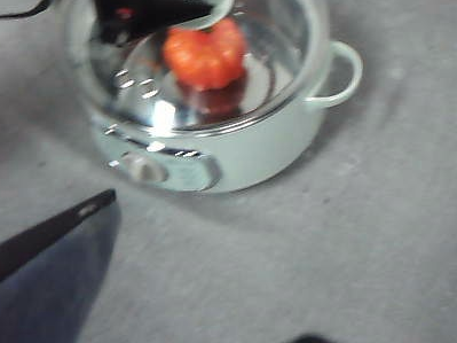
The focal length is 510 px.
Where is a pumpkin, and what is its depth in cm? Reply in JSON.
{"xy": [204, 54], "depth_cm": 49.3}
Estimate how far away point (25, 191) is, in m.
0.526
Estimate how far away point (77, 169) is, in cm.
54.1
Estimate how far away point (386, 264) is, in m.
0.495
